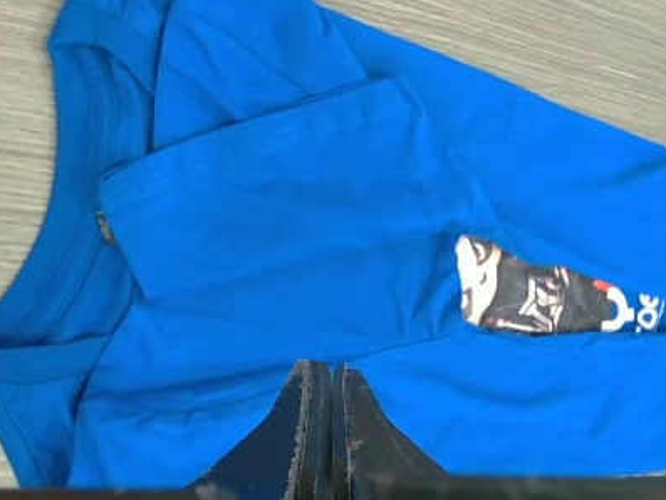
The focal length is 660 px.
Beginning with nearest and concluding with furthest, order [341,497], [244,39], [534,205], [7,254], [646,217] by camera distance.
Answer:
1. [341,497]
2. [7,254]
3. [244,39]
4. [534,205]
5. [646,217]

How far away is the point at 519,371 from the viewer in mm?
413

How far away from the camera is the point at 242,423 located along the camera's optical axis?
1.054ft

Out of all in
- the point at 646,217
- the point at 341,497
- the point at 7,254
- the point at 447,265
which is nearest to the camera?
the point at 341,497

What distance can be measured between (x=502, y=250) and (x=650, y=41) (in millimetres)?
190

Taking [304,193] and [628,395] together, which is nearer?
[304,193]

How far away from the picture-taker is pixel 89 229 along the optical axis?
30.2 cm

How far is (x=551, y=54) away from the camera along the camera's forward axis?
0.42 metres

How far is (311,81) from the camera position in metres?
0.33

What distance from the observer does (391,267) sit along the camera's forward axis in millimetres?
365

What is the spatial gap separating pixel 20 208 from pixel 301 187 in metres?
0.13

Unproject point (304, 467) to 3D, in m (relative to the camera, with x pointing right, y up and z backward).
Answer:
(-0.004, -0.028, -0.082)

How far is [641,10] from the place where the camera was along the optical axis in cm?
45.0

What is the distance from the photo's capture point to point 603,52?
0.44m

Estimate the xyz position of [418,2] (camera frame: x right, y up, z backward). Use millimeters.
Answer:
(48, 138, -376)

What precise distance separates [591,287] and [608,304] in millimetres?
21

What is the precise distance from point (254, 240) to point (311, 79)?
8.5cm

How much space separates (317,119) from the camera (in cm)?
33.5

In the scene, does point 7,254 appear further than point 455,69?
No

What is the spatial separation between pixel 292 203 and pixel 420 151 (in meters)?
0.08

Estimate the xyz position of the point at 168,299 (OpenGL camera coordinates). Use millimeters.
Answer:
(-78, -24, -313)

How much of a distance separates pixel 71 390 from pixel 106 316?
0.04m

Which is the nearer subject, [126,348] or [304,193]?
[126,348]
